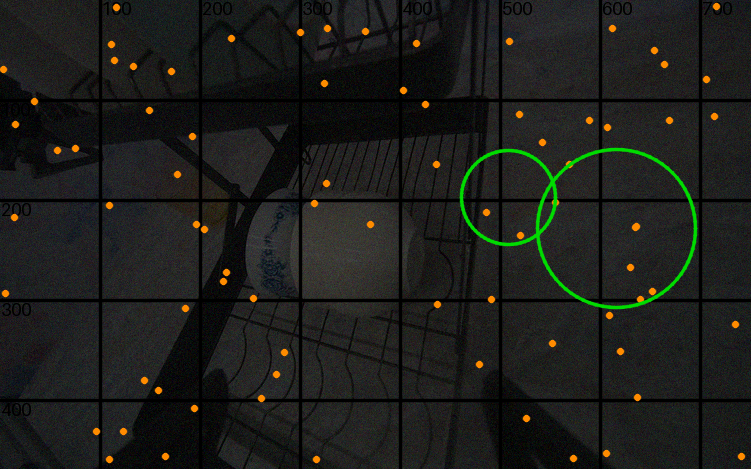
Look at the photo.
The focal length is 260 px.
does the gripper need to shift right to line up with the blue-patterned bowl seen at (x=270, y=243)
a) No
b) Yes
a) No
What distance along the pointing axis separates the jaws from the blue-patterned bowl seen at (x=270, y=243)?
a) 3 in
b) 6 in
b) 6 in
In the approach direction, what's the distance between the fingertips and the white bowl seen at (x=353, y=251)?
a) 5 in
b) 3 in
a) 5 in
